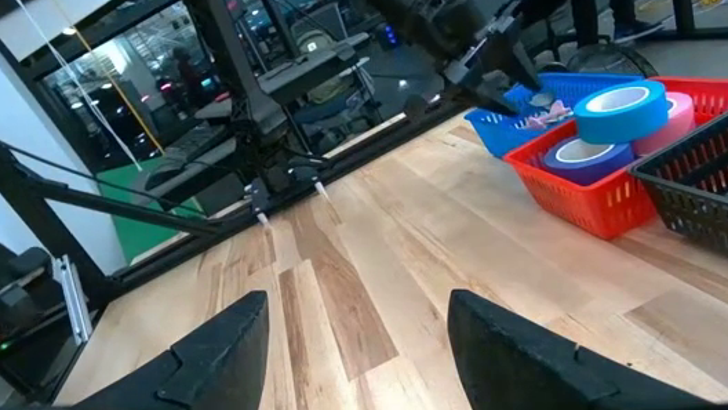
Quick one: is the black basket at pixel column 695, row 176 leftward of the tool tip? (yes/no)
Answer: no
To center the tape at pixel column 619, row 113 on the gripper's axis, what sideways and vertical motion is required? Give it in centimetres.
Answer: It's 21.1 centimetres right and 2.2 centimetres up.
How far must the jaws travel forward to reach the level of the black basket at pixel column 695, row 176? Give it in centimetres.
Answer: I'd say 19.8 centimetres.
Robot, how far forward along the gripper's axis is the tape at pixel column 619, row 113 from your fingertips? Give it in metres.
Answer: That'd be 0.244 metres.
